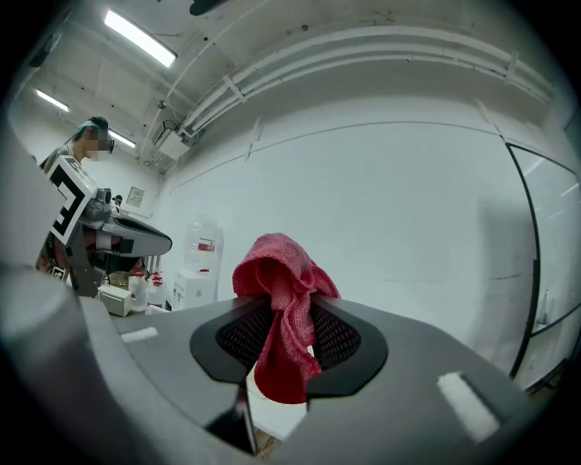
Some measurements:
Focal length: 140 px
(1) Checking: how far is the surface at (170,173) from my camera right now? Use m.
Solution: Maybe 3.25 m.
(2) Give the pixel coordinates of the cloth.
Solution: (281,309)
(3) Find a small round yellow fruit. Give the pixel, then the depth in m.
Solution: This image doesn't seem to have a small round yellow fruit in it.
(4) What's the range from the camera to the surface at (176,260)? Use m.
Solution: Looks like 1.67 m.
